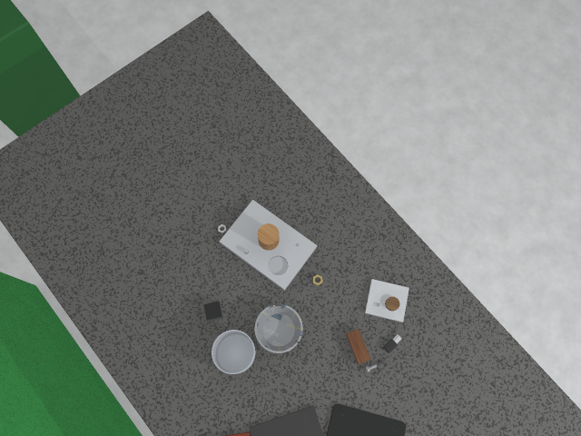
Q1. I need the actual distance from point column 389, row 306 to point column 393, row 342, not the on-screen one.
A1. 0.071 meters

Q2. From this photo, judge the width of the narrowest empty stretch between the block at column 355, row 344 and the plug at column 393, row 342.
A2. 0.035 meters

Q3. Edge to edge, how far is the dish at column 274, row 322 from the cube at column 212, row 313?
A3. 0.067 meters

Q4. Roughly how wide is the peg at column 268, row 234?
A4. 0.043 meters

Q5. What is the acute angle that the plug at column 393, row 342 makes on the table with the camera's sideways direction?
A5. 43°

